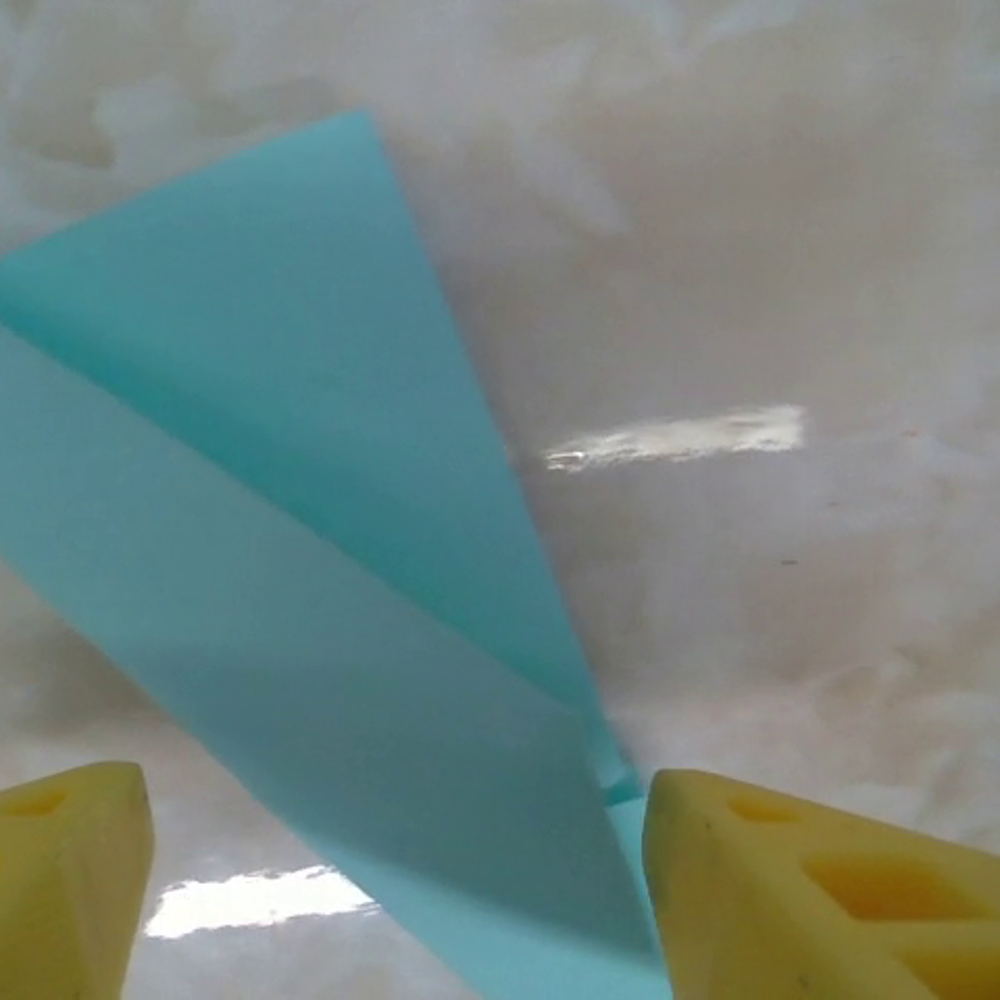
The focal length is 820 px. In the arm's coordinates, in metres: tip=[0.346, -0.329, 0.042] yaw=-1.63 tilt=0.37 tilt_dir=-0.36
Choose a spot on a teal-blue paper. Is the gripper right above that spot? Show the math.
Teal-blue paper: pixel (421, 765)
Spot straight below the gripper: (383, 742)
Offset right in the image ≈ 0.006 m
Offset up in the image ≈ -0.004 m
Image right, in the arm's axes = (cos(yaw), sin(yaw)) = (cos(-1.63), sin(-1.63)) = (-0.059, -0.998)
Image up, in the arm's axes = (-sin(yaw), cos(yaw)) = (0.998, -0.059)
Move = offset right · image right + offset up · image up = 0.006 · (-0.059, -0.998) + (-0.004) · (0.998, -0.059) = (-0.004, -0.006) m
Target = tip + move = (0.346, -0.329) + (-0.004, -0.006) = (0.342, -0.335) m
Distance to move = √((-0.004)² + (-0.006)²) = 0.007 m
Lined up (within 0.02 m)? 0.007 < 0.02, so yes
